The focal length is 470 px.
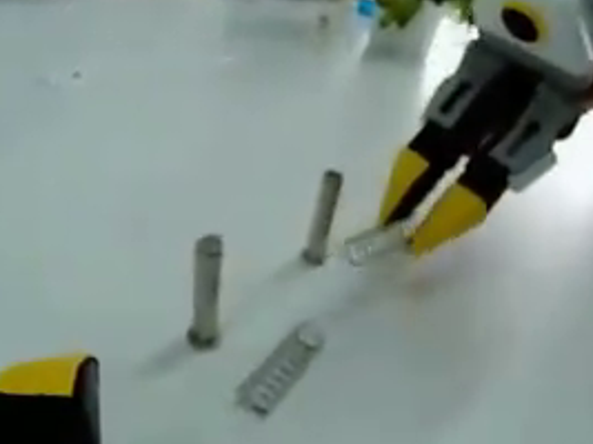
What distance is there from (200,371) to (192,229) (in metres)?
0.111

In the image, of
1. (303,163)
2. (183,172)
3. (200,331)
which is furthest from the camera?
(303,163)

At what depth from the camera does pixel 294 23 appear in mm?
993

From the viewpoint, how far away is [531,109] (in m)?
0.233

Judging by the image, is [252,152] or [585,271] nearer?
[585,271]

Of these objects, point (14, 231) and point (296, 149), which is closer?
point (14, 231)

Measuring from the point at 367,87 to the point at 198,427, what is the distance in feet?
1.842

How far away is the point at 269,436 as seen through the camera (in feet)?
0.596

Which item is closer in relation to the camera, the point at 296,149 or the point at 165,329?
the point at 165,329

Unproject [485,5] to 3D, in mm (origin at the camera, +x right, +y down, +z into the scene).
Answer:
(99, -114, 215)

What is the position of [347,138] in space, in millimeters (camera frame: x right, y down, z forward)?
(51, -84, 469)

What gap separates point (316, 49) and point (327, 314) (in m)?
0.662

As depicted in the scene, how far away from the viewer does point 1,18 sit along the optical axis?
0.668m

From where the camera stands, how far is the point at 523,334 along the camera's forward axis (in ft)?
0.830

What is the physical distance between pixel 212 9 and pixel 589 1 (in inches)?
37.48

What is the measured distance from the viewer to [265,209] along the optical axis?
328 mm

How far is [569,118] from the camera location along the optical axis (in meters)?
0.221

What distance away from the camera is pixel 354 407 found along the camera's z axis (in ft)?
0.658

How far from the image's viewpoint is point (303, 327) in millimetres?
239

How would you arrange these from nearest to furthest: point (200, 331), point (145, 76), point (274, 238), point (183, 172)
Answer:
1. point (200, 331)
2. point (274, 238)
3. point (183, 172)
4. point (145, 76)

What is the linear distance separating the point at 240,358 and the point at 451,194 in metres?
0.139

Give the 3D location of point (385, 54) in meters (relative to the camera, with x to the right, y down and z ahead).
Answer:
(0.171, -0.329, 0.869)

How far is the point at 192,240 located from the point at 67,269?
7.9 centimetres
